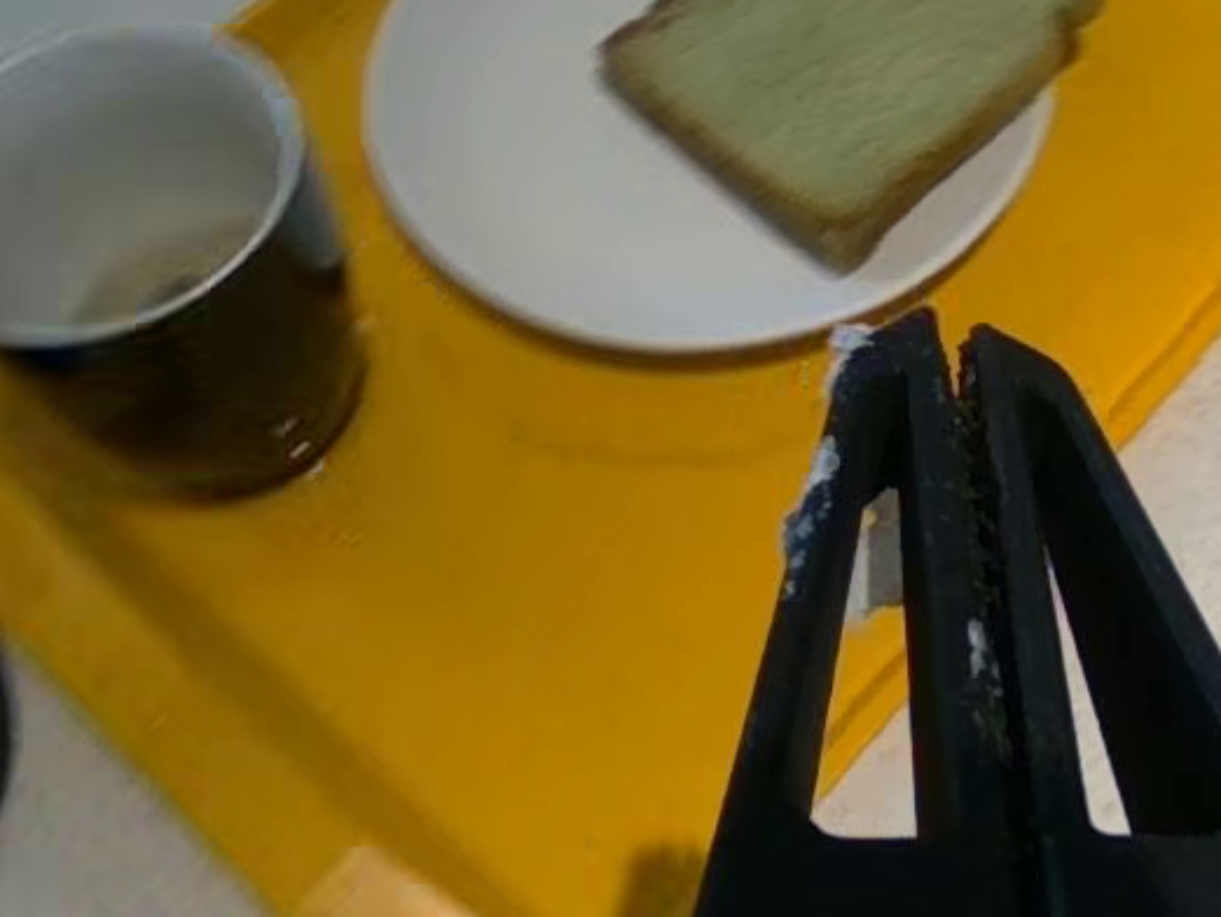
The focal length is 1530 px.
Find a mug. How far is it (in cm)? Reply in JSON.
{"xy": [118, 232], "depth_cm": 39.8}
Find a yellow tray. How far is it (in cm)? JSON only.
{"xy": [408, 658], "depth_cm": 38.9}
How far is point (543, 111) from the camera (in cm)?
45.9
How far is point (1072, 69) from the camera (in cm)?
48.1
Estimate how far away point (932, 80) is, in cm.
43.5
